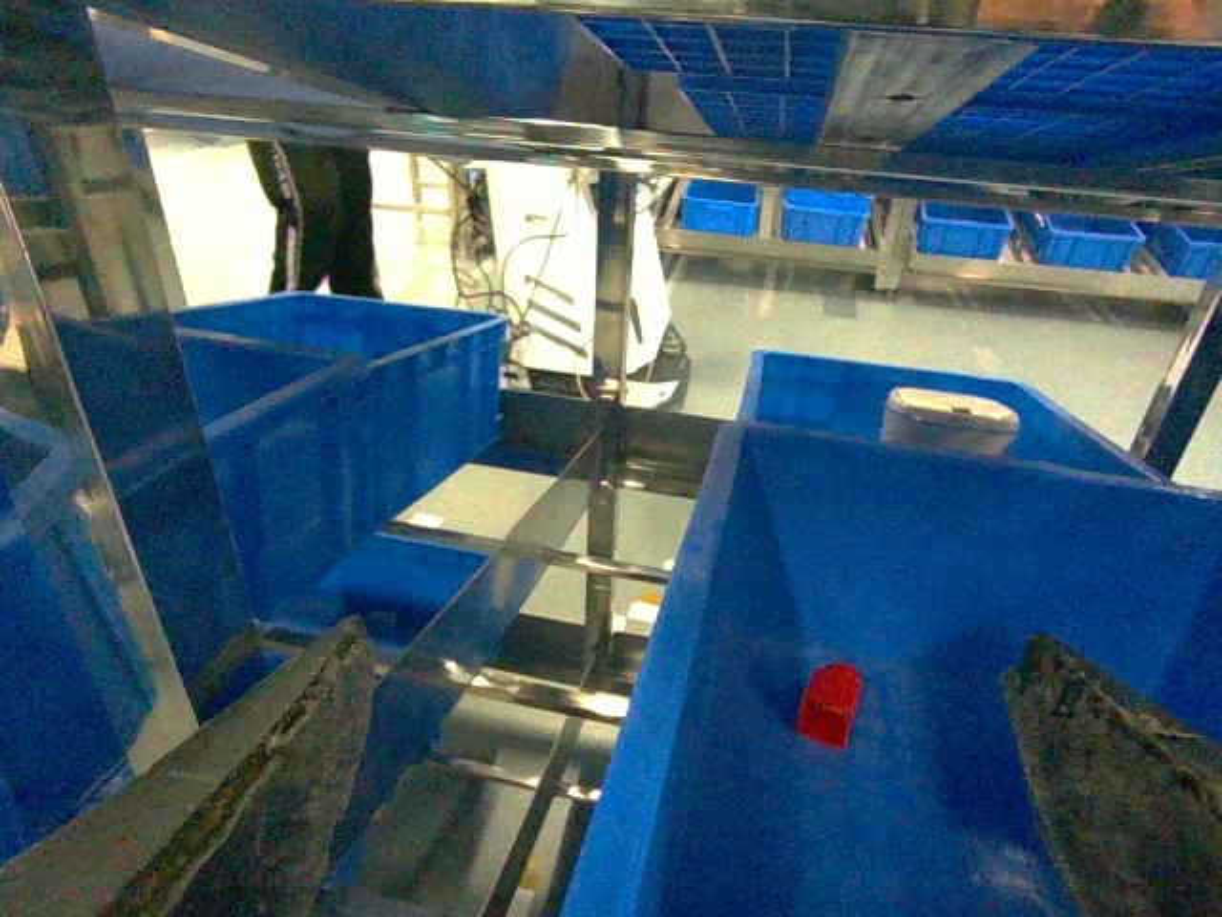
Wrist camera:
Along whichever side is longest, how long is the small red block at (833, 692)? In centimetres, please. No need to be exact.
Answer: 5 centimetres
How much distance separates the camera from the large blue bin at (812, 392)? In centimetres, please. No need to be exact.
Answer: 94 centimetres
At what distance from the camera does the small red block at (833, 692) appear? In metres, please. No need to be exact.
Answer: 0.49 metres
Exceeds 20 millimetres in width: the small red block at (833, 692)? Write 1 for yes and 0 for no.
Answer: 1
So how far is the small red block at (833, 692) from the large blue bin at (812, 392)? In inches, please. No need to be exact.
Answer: 20 inches
